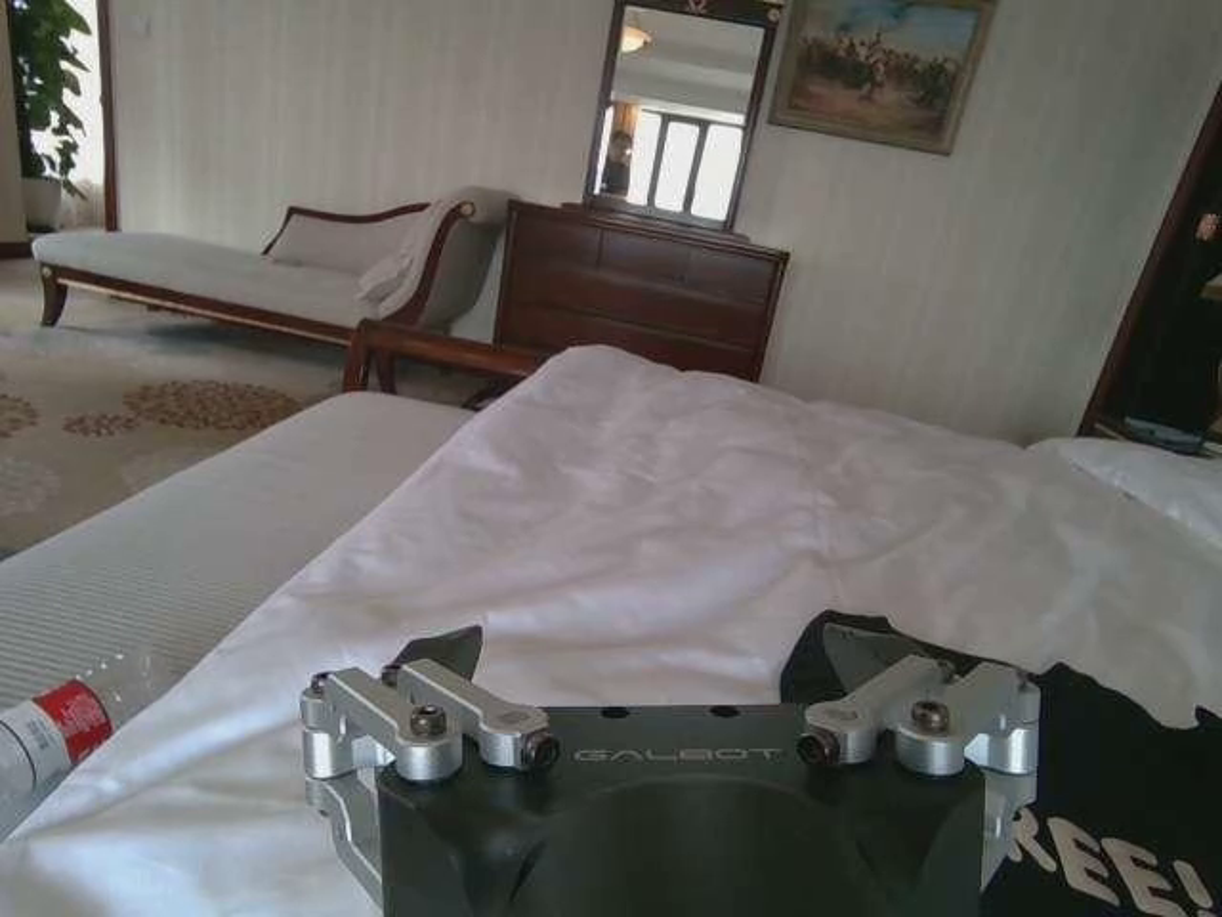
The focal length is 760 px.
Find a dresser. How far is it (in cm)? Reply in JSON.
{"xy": [680, 297], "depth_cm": 311.5}
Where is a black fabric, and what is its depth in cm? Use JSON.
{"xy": [1117, 835], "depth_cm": 51.1}
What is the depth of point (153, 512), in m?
1.04
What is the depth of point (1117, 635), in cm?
79.5
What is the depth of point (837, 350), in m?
3.59
